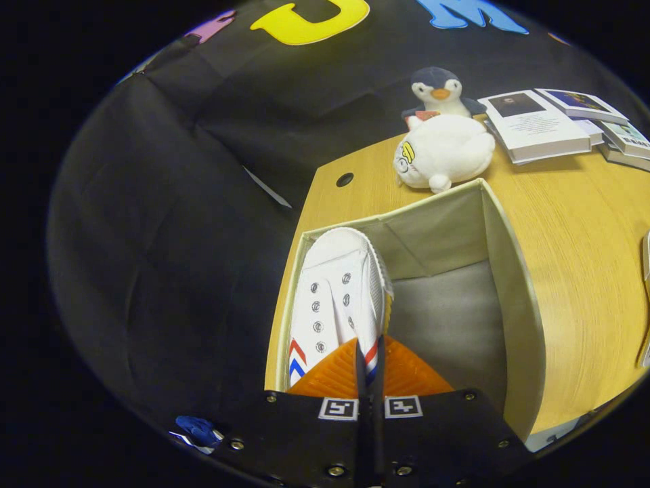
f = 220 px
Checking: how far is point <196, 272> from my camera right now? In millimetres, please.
Approximately 656mm

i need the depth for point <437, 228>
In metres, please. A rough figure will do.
Approximately 0.19m

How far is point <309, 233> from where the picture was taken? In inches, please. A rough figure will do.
Approximately 10in

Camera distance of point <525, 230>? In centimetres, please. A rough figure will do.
Approximately 23cm

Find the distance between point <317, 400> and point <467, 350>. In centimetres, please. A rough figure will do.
Approximately 25cm

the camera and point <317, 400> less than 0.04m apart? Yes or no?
No

